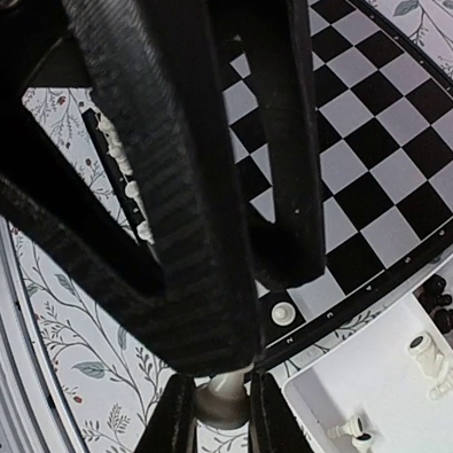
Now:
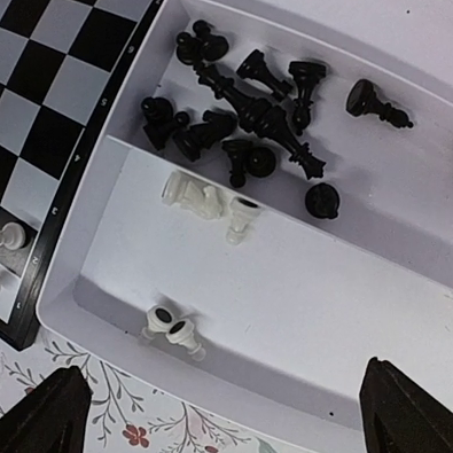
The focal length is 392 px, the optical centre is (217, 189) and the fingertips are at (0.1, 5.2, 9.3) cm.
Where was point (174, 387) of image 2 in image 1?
out of view
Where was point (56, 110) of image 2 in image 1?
[369, 243]
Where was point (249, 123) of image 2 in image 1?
out of view
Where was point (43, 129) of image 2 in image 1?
[352, 250]
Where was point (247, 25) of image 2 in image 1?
out of view
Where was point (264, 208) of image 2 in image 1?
out of view
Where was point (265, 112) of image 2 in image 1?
out of view
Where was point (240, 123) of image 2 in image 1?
out of view
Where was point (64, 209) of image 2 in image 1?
[340, 318]
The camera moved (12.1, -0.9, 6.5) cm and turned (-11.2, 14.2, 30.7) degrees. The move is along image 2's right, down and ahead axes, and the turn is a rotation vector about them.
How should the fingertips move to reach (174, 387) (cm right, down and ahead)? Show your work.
In image 1: out of view, so can't triangulate
Depth ~ 17.8 cm
Right of the camera ~ -2.1 cm
Down from the camera ~ 9.9 cm
Offset = (right, down, depth) - fingertips = (-2.1, 9.9, 17.8) - (0.1, 5.2, 9.3) = (-2.2, 4.7, 8.5) cm
Is that point where the fingertips would close? no
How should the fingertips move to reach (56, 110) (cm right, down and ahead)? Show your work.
In image 1: (369, 243)
Lens distortion: too large to triangulate
Depth ~ 20.1 cm
Right of the camera ~ -8.9 cm
Down from the camera ~ -4.3 cm
Offset = (right, down, depth) - fingertips = (-8.9, -4.3, 20.1) - (0.1, 5.2, 9.3) = (-9.0, -9.5, 10.8) cm
Is that point where the fingertips would close? no
